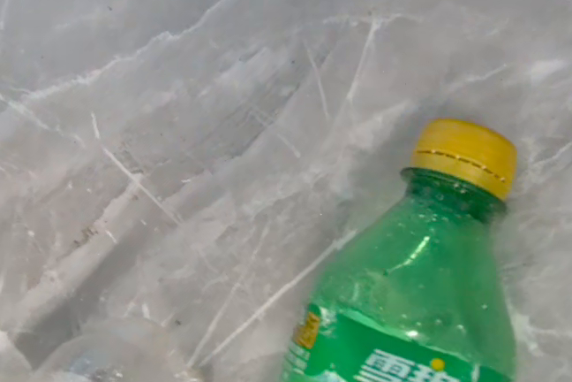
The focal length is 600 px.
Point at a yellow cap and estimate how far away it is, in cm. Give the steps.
Location: (465, 157)
Edges: (419, 136), (515, 170)
Span in the image = sqrt((515 - 419)^2 + (170 - 136)^2) = 102 px
Actual span: about 3.0 cm
Distance from the camera = focal length * actual span / span in the image = 600 * 3.0 / 102 = 17.6 cm
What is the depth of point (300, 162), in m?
0.22
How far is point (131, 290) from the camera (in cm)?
25.0
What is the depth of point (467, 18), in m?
0.20
